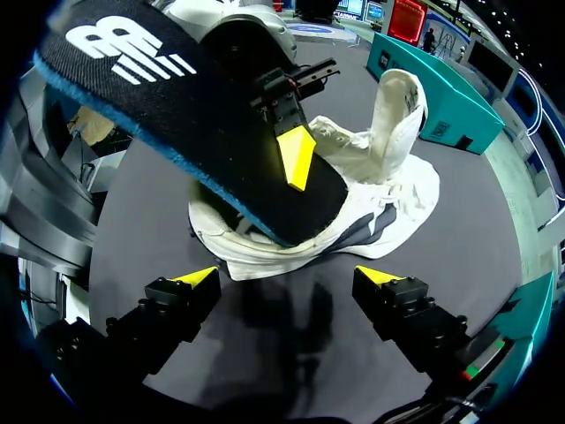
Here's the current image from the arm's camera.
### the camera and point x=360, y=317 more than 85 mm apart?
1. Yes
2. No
1

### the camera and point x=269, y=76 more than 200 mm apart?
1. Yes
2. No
2

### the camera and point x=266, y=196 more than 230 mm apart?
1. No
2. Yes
1

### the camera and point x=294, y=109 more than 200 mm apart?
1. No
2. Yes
1

